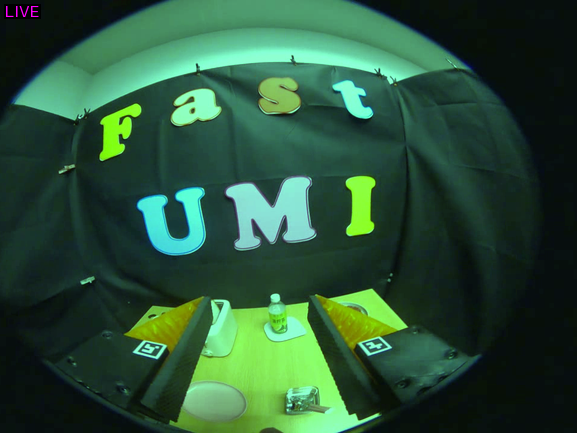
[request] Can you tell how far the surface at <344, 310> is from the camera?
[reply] Somewhere near 11.7 centimetres.
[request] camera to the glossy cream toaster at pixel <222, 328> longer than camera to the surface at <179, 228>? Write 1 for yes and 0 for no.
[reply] 0
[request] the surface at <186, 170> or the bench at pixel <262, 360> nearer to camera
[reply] The bench at pixel <262, 360> is closest.
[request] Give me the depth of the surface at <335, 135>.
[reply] Close to 78.7 centimetres.
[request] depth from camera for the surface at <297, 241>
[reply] It's 82.2 centimetres away.
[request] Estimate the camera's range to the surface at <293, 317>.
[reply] The depth is 68.3 centimetres.
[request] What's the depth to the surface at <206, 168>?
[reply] Roughly 71.5 centimetres from the viewpoint.
